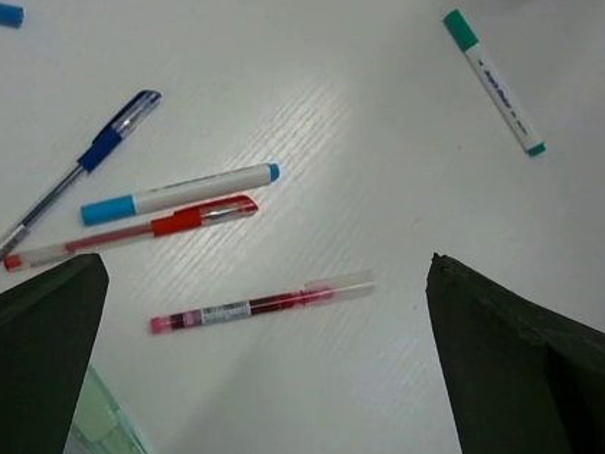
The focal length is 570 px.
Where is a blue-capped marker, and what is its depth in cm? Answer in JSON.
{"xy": [254, 176], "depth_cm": 35.9}
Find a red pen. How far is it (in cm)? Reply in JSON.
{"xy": [241, 205], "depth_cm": 35.3}
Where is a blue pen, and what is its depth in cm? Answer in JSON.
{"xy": [144, 103], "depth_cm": 35.2}
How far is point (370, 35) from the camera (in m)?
0.403
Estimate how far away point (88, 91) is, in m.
0.350
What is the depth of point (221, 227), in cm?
35.3
